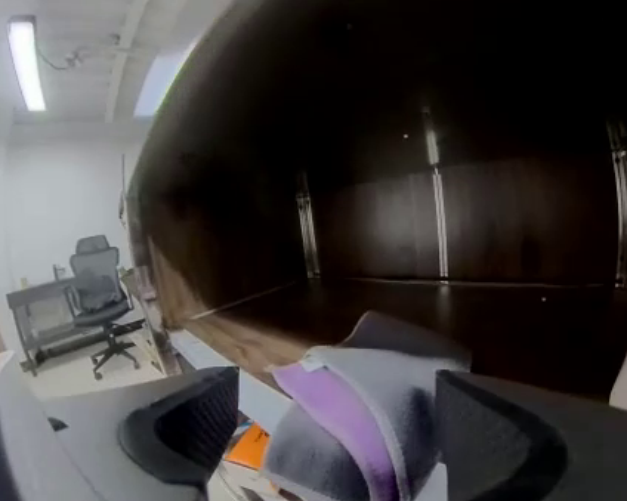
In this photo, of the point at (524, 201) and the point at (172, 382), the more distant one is the point at (524, 201).
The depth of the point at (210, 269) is 46.3 cm.
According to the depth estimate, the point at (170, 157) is 25.0 cm from the camera.
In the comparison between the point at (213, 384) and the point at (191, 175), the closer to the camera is the point at (213, 384).
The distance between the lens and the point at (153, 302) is 37.1 cm.
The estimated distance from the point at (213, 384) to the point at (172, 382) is 1.4 cm.
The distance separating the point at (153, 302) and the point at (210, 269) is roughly 13.4 cm.
